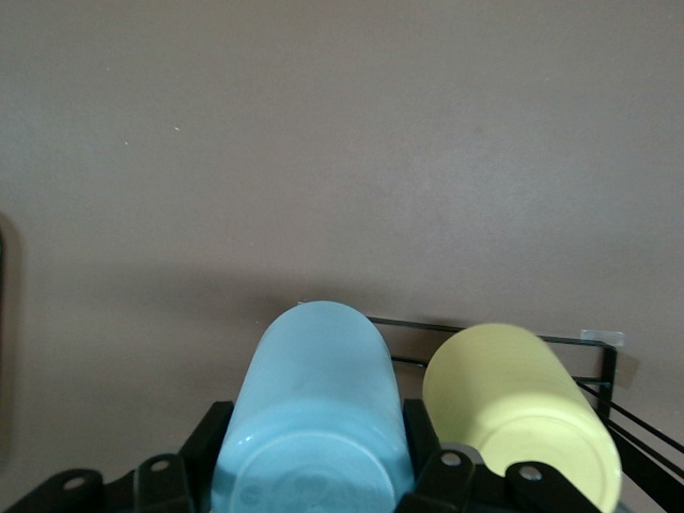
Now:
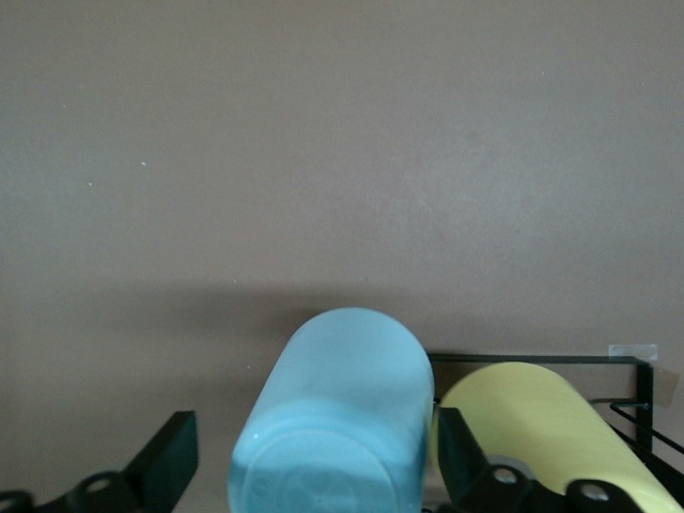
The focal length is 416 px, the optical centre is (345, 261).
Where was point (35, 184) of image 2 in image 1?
[76, 139]
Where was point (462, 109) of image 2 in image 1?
[471, 105]
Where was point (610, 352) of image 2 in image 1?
[582, 335]
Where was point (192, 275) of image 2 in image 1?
[214, 234]
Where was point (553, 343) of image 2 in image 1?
[532, 323]
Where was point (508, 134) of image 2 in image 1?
[510, 131]
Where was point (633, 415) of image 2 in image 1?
[597, 390]
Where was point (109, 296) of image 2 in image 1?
[136, 247]
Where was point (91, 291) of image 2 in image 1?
[120, 241]
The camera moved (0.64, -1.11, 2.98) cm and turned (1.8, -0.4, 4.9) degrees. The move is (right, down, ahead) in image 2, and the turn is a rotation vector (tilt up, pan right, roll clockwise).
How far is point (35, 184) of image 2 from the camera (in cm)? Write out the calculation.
Match in image 1: (76, 139)
Lens distortion: small
With the camera's turn undone = (76, 139) rotated by (-1.8, 0.4, -4.9) degrees = (73, 176)
Disparity in x = 73 - 35 = 38 px
Pixels from centre = 73 - 345 = -272 px
Depth = (focal length × move right - pixels from centre × move ahead) / disparity = (416 × 0.64 - (-272) × 2.98) / 38 = (266.24 - (-810.56)) / 38 = 1076.8 / 38 = 28.3 cm
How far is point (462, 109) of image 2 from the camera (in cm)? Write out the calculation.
Match in image 1: (471, 105)
Lens distortion: small
With the camera's turn undone = (471, 105) rotated by (-1.8, 0.4, -4.9) degrees = (460, 109)
Disparity in x = 460 - 462 = -2 px, too small to triangulate
Depth ≈ 27.0 cm
